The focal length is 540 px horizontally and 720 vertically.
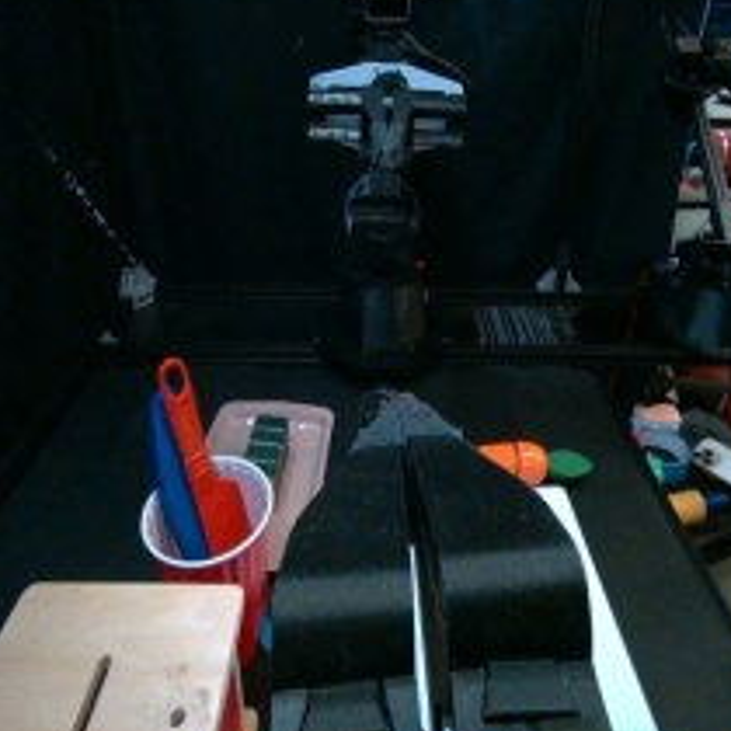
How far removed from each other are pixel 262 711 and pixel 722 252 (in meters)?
0.721

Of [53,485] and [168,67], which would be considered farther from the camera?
[168,67]

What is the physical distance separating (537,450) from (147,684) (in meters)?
0.395

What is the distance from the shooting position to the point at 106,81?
2.562 feet

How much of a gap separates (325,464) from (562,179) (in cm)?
51.4

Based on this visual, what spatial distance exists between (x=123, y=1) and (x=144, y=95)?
9.7cm

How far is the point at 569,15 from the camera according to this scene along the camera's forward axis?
74.7 cm

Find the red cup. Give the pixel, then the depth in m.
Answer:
(217, 572), 0.365 m

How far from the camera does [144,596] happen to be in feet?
1.111

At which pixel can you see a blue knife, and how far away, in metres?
(172,454), 0.405 metres

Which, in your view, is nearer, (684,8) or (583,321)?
(684,8)

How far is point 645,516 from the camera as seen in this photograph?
0.532m

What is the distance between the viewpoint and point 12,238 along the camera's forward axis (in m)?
0.619

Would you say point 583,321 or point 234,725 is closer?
point 234,725

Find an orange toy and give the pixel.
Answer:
[520, 461]

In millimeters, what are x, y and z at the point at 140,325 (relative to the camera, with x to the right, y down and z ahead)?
(-347, -47, 844)

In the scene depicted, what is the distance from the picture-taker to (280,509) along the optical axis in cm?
54.8

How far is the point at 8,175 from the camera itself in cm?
61.4

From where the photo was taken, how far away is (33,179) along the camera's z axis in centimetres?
65.3

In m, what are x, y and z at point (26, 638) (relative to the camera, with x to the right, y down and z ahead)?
(-0.195, 0.118, 0.319)
